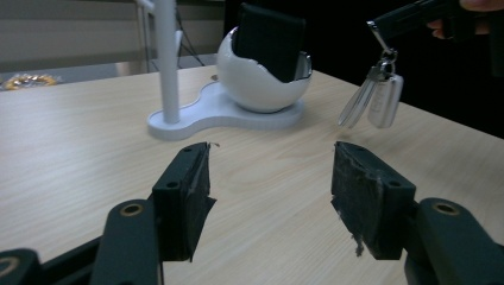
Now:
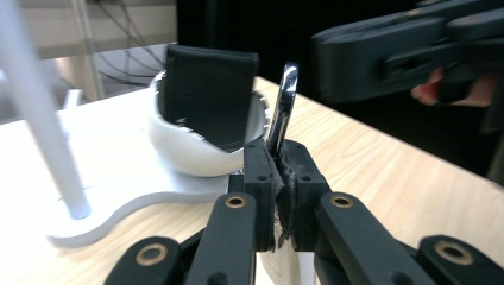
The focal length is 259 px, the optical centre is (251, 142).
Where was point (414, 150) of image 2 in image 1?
[440, 119]
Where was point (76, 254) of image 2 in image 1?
[169, 144]
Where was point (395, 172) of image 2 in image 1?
[420, 131]
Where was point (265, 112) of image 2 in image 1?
[308, 64]
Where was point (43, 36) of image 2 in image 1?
[113, 42]
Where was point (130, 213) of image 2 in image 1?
[203, 128]
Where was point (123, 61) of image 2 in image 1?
hidden
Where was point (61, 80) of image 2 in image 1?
hidden
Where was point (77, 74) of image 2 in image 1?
hidden
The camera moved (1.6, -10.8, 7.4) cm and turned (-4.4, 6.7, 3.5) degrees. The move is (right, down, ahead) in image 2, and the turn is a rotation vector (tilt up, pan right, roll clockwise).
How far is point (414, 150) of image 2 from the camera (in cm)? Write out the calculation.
In image 1: (440, 119)
Lens distortion: small
With the camera's turn undone = (440, 119) rotated by (4.4, -6.7, -3.5) degrees = (397, 91)
Parallax in y = 91 - 150 = -59 px
Pixels from centre = 91 - 142 = -51 px
Depth = (focal length × move down - pixels from centre × move ahead) / parallax = (259 × (-10.8) - (-51) × 7.4) / (-59) = (-2797.2 - (-377.4)) / (-59) = -2419.8 / (-59) = 41.0 cm
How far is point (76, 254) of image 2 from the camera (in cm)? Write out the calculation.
In image 1: (169, 144)
Lens distortion: small
With the camera's turn undone = (169, 144) rotated by (4.4, -6.7, -3.5) degrees = (134, 130)
Parallax in y = 130 - 254 = -124 px
Pixels from centre = 130 - 142 = -12 px
Depth = (focal length × move down - pixels from centre × move ahead) / parallax = (259 × (-10.8) - (-12) × 7.4) / (-124) = (-2797.2 - (-88.8)) / (-124) = -2708.4 / (-124) = 21.8 cm
